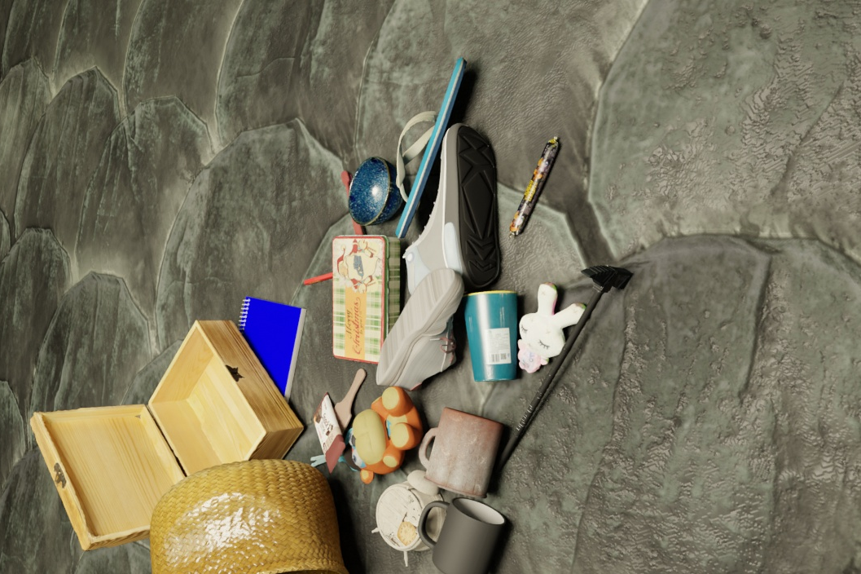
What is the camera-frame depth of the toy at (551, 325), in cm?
100.7
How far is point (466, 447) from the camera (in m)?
0.995
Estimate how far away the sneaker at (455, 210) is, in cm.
113.3
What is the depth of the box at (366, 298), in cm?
121.1
